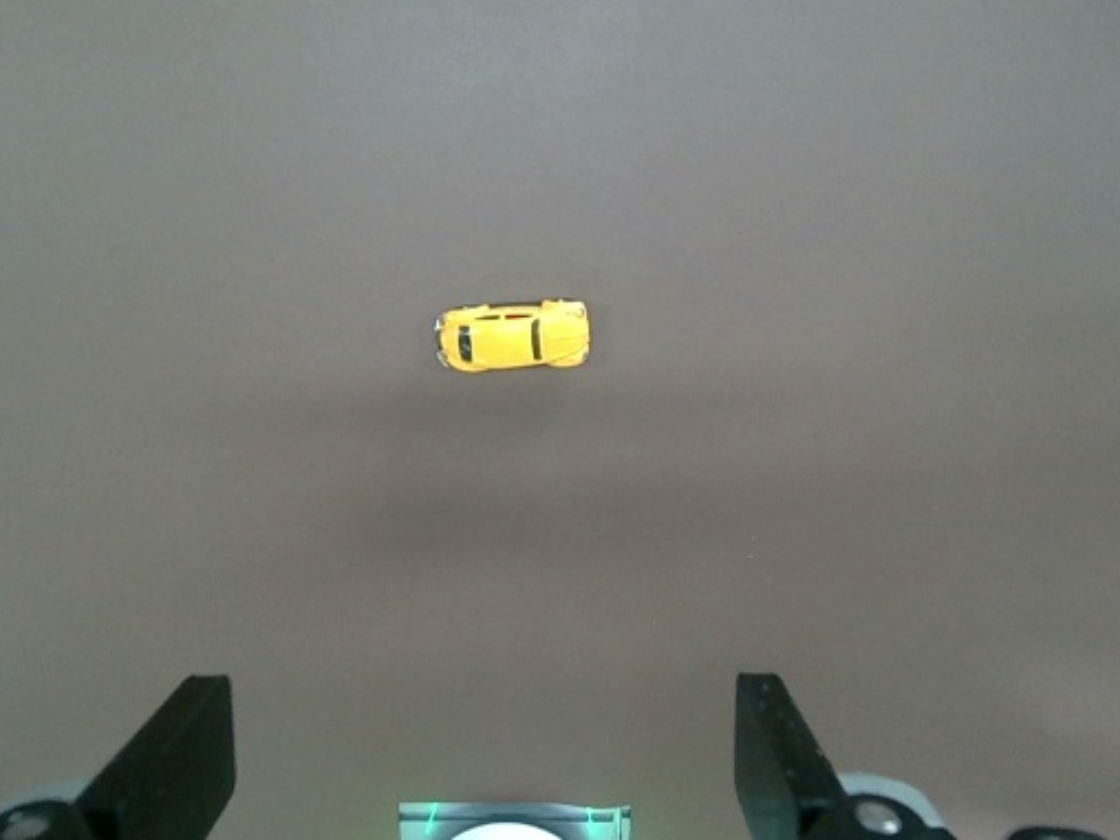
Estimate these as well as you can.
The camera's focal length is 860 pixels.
**Question:** What does the yellow beetle car measure lengthwise?
**Answer:** 0.11 m

**Question:** What's the actual width across the yellow beetle car?
**Answer:** 0.05 m

